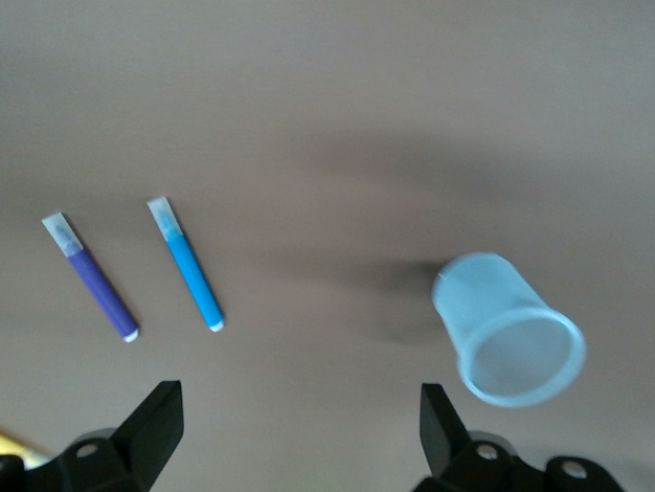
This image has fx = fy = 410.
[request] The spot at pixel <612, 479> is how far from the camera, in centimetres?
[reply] 9.1cm.
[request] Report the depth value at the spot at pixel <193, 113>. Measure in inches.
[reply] 12.2in.
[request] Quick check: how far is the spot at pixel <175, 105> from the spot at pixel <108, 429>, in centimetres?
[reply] 36.1cm.
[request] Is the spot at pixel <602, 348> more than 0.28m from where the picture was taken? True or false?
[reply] True.
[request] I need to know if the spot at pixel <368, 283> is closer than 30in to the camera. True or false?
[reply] True.
